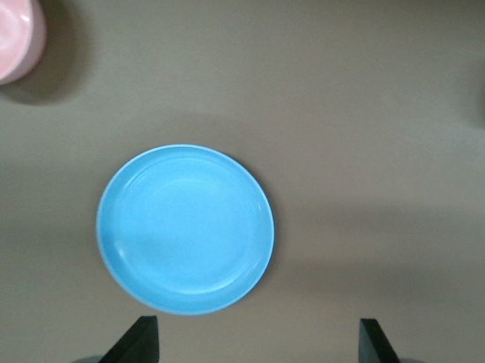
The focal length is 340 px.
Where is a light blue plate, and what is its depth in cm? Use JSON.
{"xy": [185, 225], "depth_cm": 40.2}
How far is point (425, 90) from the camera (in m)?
0.392
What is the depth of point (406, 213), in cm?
41.7
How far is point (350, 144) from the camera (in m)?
0.399
